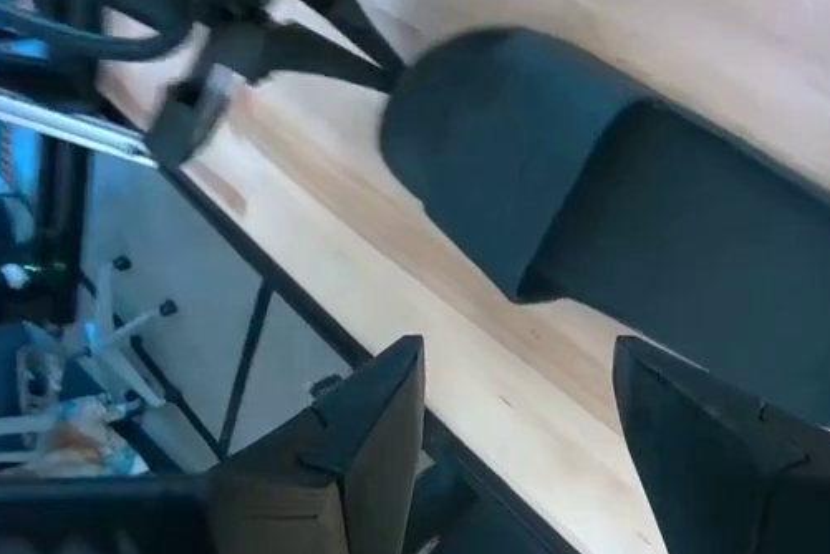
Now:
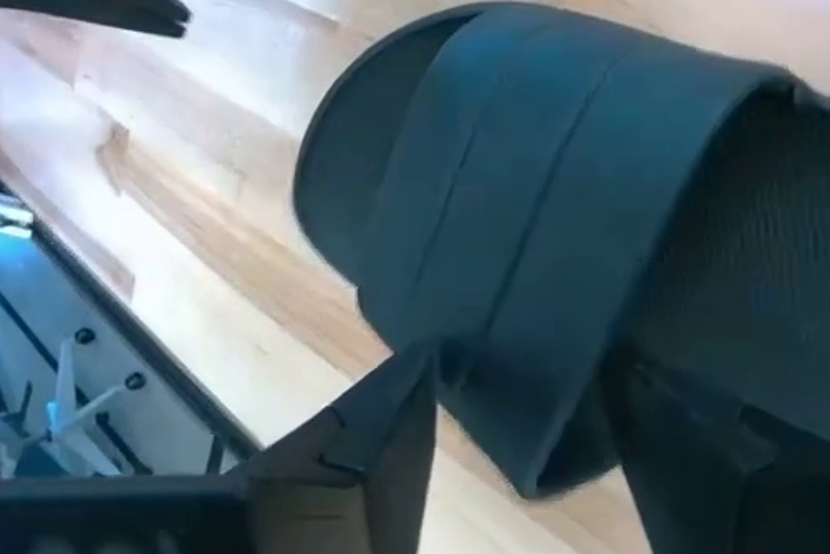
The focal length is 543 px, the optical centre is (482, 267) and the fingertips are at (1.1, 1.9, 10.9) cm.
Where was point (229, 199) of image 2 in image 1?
[328, 145]
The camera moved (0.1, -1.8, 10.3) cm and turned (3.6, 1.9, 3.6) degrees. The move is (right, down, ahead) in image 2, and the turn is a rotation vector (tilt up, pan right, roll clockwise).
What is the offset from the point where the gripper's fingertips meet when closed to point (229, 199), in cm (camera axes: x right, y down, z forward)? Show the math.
Match in image 1: (328, 145)
Lens distortion: small
Corrected for the turn = (328, 145) rotated by (-3.6, -1.9, -3.6) degrees = (304, 190)
Parallax in x = 304 − 229 = 75 px
Pixels from centre = 304 − 482 = -178 px
Depth = (focal length × move right − pixels from centre × move ahead) ÷ parallax = (543 × 0.1 − (-178) × 10.3) ÷ 75 = (54.3 − (-1833.4)) ÷ 75 = 1887.7 ÷ 75 = 25.2 cm
Right of the camera = (x − centre x) × depth ÷ focal length = (229 − 482) × 25.2 ÷ 543 = -11.7 cm
Down from the camera = (y − centre y) × depth ÷ focal length = (199 − 267) × 25.2 ÷ 543 = -3.2 cm
Offset = (right, down, depth) − fingertips = (-11.7, -3.2, 25.2) − (1.1, 1.9, 10.9) = (-12.8, -5.1, 14.3) cm
Is that point where the fingertips would close? no
